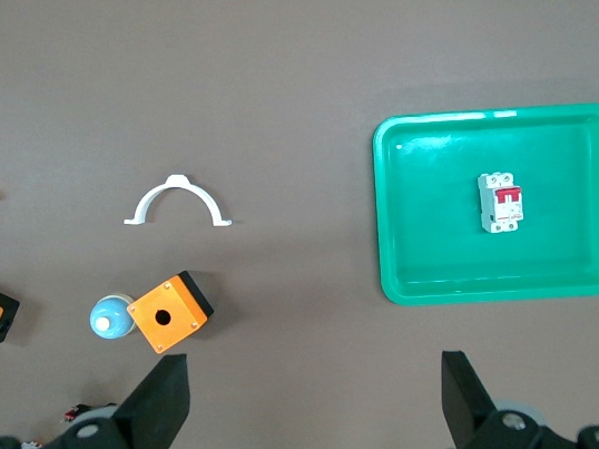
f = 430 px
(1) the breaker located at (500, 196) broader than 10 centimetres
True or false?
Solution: False.
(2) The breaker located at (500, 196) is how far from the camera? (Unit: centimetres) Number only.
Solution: 54.5
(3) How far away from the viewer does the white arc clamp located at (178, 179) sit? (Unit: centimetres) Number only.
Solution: 61.0
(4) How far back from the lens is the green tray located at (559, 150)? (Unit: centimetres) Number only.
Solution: 60.5
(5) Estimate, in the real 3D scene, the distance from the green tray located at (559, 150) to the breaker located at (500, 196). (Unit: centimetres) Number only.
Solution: 13.8
